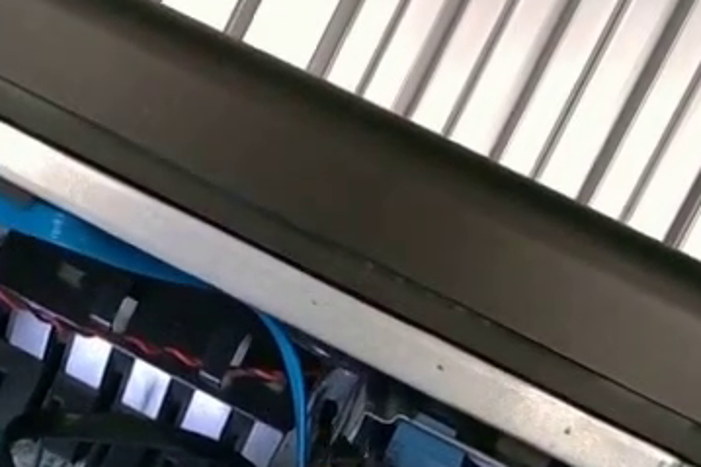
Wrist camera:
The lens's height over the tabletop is 33.5 centimetres.
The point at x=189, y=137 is 17.8 centimetres above the tabletop.
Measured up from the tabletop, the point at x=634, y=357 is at 17.8 centimetres.
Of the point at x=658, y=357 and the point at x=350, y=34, the point at x=658, y=357 is higher.
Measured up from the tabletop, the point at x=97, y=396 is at 10.2 centimetres.
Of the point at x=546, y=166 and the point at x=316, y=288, the point at x=546, y=166 is lower.
